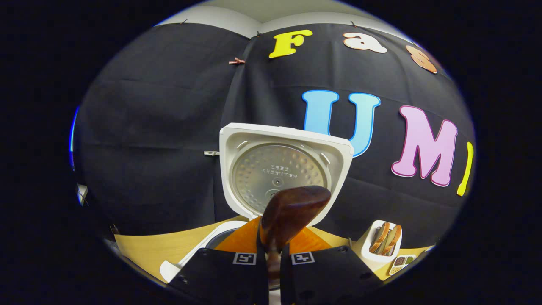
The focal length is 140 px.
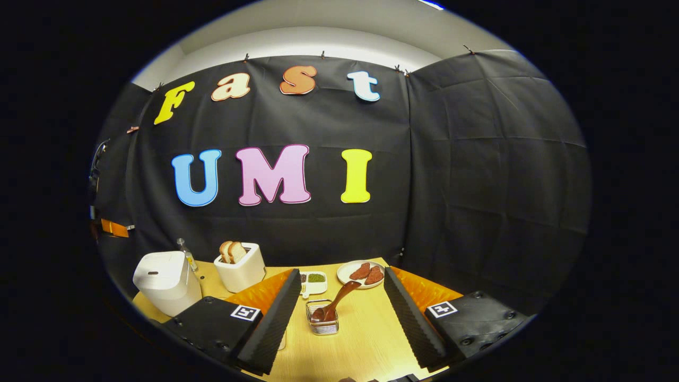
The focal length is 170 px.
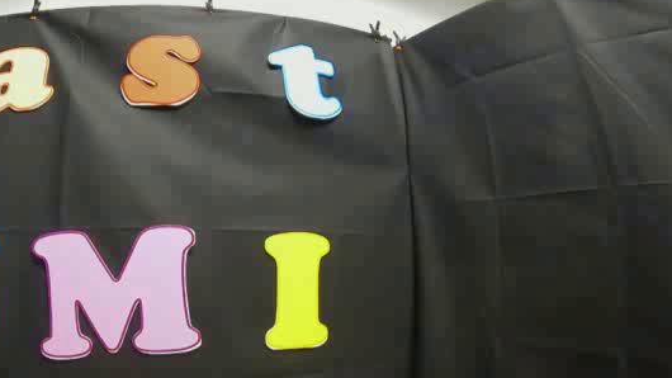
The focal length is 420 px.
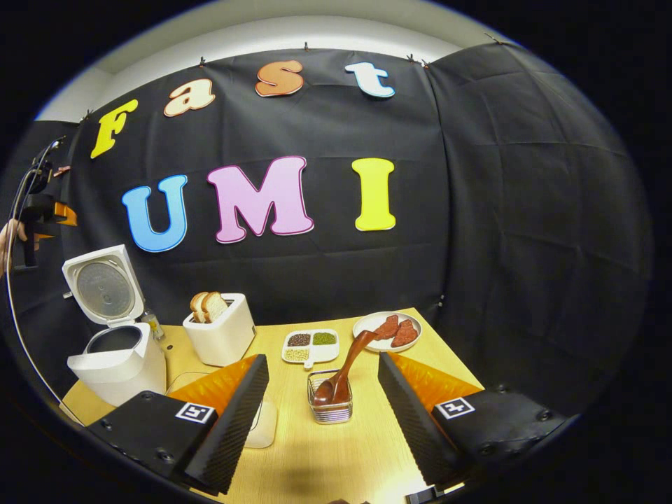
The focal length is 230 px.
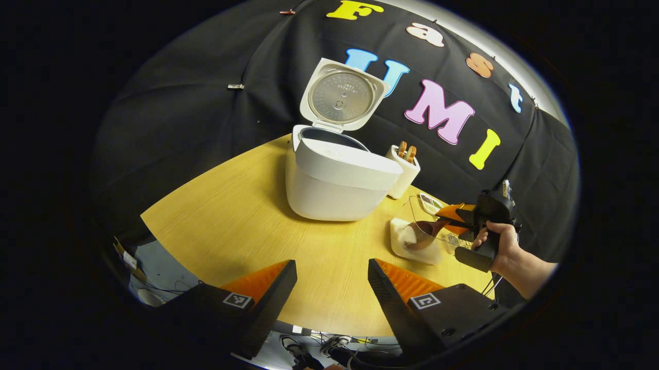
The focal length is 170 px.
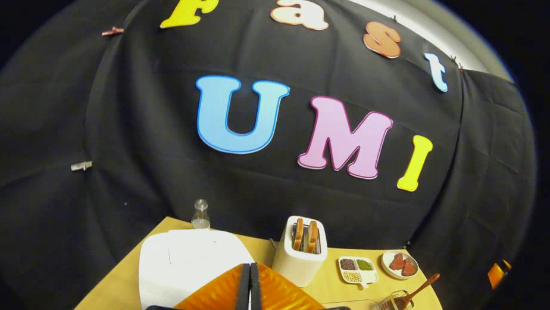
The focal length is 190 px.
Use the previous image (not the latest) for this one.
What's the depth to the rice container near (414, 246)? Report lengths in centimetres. 34.6 centimetres
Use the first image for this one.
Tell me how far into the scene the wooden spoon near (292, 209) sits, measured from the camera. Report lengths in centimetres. 6.2 centimetres
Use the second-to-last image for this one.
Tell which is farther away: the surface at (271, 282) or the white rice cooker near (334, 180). The white rice cooker near (334, 180)
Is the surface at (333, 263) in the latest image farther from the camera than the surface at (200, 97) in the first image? No
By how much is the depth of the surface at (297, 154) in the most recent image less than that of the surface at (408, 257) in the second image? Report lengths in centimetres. 27.1 centimetres
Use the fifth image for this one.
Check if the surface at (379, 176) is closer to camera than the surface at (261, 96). Yes
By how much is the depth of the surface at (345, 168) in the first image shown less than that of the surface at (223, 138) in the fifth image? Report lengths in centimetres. 54.2 centimetres
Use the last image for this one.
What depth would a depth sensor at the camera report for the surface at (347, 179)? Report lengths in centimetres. 70.7 centimetres
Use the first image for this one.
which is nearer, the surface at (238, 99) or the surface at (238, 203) The surface at (238, 203)
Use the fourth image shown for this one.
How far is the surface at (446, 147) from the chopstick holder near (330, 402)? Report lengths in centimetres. 109.9 centimetres
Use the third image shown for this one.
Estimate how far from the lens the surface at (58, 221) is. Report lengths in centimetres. 69.5 centimetres
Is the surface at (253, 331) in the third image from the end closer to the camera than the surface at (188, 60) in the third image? Yes
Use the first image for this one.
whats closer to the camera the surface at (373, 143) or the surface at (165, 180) The surface at (373, 143)
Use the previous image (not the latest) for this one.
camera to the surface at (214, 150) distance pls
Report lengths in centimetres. 71.2 centimetres
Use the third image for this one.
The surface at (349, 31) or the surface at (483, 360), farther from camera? The surface at (349, 31)
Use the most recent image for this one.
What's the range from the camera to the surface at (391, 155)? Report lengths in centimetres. 68.8 centimetres
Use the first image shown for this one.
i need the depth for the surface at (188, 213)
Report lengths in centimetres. 82.8 centimetres
